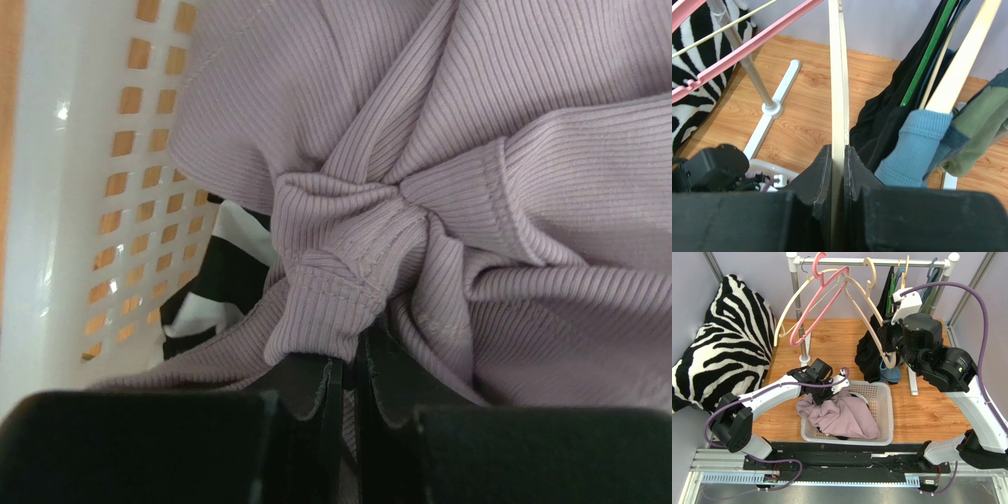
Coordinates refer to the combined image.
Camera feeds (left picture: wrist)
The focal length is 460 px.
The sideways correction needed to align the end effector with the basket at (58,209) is 2.6in to the left.
